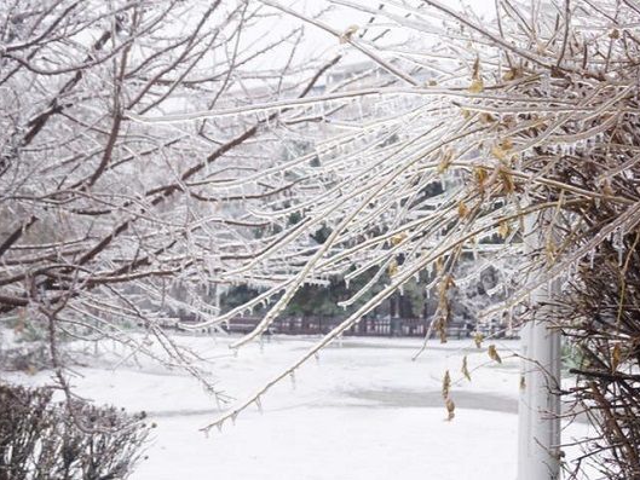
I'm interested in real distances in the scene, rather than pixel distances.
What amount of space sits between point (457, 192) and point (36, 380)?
14.0m

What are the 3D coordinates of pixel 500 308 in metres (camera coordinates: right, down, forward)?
(0.31, 0.12, 1.43)

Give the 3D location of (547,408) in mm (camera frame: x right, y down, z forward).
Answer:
(566, 418, 2094)

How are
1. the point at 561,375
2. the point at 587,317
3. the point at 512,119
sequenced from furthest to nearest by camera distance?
1. the point at 561,375
2. the point at 587,317
3. the point at 512,119

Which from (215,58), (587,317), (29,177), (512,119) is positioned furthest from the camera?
(215,58)

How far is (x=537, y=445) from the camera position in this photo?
2113 mm

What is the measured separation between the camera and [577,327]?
1591 millimetres

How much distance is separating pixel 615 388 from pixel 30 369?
12.8 m

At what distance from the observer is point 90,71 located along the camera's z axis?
323 centimetres

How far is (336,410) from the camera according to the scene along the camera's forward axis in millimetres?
11533

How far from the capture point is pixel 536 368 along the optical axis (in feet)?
6.69

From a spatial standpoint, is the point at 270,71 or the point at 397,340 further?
the point at 397,340

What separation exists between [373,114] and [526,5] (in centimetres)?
88

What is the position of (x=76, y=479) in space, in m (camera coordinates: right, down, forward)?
(-1.27, 1.25, 4.37)

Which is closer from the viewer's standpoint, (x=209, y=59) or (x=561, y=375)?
(x=561, y=375)

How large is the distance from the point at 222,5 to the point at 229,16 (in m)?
0.14

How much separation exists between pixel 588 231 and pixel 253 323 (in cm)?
2030

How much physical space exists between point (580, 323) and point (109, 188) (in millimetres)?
2736

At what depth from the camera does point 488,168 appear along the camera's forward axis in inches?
45.8

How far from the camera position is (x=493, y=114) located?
126 centimetres

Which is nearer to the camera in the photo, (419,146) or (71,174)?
(419,146)

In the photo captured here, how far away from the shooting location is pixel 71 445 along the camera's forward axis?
4152 millimetres

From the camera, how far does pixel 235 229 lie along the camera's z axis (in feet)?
13.3
